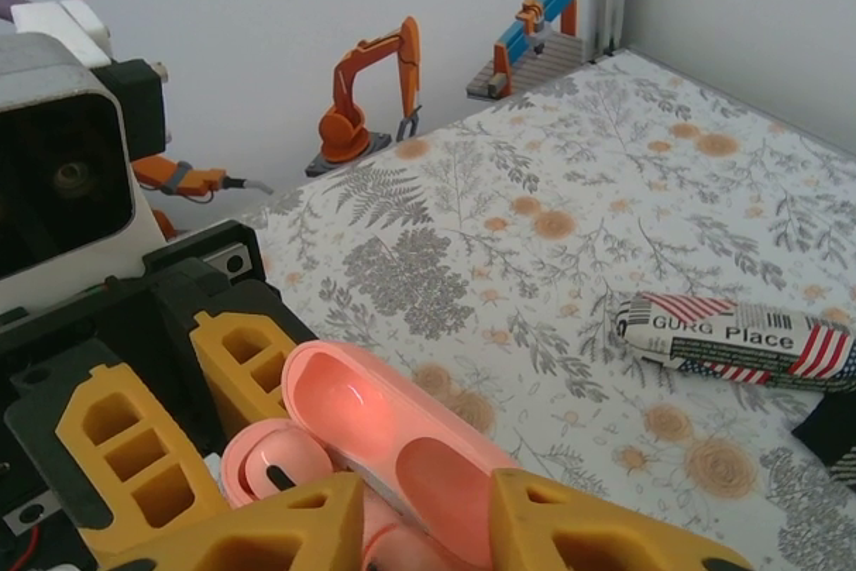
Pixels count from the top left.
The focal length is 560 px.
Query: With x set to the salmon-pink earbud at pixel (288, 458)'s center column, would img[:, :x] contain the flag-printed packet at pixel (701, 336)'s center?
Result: No.
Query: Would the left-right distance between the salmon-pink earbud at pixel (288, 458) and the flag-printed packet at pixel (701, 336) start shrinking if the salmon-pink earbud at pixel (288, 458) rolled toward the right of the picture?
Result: Yes.
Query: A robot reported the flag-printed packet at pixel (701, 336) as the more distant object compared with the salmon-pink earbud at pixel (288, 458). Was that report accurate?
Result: Yes.
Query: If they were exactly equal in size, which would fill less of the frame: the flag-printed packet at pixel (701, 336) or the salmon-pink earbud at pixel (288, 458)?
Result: The flag-printed packet.
